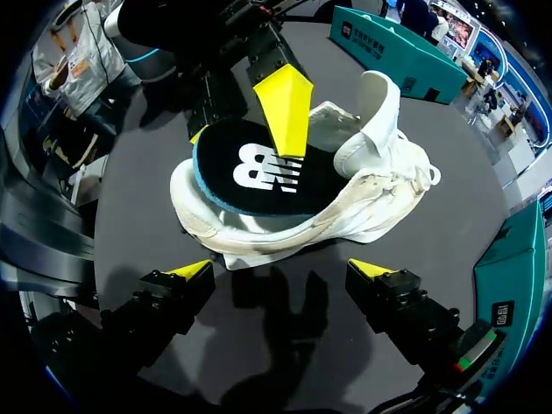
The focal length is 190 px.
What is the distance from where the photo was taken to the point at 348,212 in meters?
0.119

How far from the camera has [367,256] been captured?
0.627ft

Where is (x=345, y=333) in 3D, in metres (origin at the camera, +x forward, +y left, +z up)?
(0.161, -0.076, -0.143)

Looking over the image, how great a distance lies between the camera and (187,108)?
0.913ft

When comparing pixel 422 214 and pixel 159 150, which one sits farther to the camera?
pixel 159 150

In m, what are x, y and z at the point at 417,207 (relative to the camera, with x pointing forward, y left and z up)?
(0.210, -0.203, -0.003)

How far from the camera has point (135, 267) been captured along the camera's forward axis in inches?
7.25

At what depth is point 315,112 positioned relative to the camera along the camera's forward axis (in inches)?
4.58

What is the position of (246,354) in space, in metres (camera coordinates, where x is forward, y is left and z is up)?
(0.154, 0.033, -0.163)

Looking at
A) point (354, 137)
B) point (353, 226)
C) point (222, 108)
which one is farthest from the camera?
point (353, 226)

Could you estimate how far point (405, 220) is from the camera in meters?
0.205

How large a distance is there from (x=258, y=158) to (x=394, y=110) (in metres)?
0.077

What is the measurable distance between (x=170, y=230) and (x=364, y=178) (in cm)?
21.5

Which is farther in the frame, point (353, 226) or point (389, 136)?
point (353, 226)

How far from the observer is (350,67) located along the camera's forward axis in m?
0.336

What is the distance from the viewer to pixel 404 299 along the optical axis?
5.5cm

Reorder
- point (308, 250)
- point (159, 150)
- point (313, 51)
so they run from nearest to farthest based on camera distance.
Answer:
point (308, 250)
point (159, 150)
point (313, 51)

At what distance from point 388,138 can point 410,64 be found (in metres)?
0.348

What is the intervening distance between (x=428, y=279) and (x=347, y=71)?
1.474 ft

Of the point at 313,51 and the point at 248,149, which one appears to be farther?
the point at 313,51

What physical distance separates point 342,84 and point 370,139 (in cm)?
32.6

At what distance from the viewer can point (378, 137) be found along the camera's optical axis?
7.6 cm

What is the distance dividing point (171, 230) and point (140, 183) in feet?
0.335
